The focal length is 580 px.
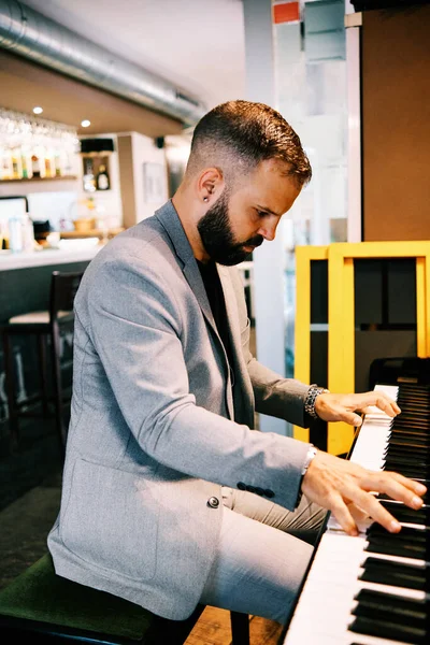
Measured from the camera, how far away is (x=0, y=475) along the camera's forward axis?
372 centimetres

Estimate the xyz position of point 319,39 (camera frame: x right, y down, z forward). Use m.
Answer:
(0.51, -1.37, 2.82)

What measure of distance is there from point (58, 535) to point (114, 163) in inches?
395

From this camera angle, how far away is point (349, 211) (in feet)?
8.50

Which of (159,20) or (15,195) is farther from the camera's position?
(15,195)

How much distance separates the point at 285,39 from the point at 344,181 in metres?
0.79

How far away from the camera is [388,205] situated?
2527 millimetres

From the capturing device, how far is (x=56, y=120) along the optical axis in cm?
883

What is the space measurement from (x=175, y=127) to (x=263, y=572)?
10188 millimetres

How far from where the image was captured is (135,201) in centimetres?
1074

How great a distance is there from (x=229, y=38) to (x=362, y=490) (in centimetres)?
598

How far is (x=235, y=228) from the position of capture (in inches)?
55.5

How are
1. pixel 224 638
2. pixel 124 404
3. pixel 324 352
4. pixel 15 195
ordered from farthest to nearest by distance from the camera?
pixel 15 195
pixel 324 352
pixel 224 638
pixel 124 404

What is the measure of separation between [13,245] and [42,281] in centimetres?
61

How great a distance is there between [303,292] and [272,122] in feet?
4.38

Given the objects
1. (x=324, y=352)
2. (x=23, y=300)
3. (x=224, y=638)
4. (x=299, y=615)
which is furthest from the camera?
(x=23, y=300)

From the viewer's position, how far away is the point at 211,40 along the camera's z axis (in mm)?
6129

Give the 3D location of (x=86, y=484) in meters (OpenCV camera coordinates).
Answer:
(-0.28, 0.36, 1.28)

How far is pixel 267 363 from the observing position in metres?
3.15

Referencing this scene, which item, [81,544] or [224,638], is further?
[224,638]

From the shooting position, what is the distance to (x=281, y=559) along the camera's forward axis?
1357 mm

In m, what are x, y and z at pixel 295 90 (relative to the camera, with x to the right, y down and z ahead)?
(0.40, -1.17, 2.94)

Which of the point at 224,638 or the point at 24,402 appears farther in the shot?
the point at 24,402
